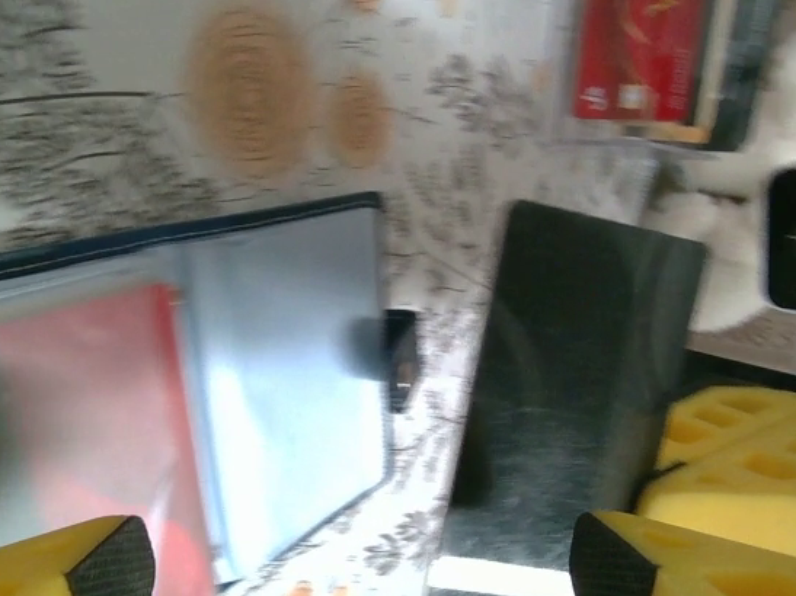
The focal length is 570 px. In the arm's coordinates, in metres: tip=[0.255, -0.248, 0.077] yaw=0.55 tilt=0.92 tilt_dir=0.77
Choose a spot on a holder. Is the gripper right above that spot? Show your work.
Holder: pixel (287, 404)
Going straight down, the gripper lands at: (165, 447)
Gap right in the image ≈ 0.039 m
Gap up in the image ≈ -0.003 m
Image right, in the arm's axes = (cos(yaw), sin(yaw)) = (cos(0.55), sin(0.55)) = (0.853, 0.523)
Image up, in the arm's axes = (-sin(yaw), cos(yaw)) = (-0.523, 0.853)
Move = gap right × image right + gap up × image up = 0.039 × (0.853, 0.523) + (-0.003) × (-0.523, 0.853) = (0.035, 0.018) m
Goal = tip + move = (0.255, -0.248) + (0.035, 0.018) = (0.290, -0.230) m
Length of the move = √(0.035² + 0.018²) = 0.039 m
Lined up (within 0.02 m)? 0.039 ≥ 0.02, so no
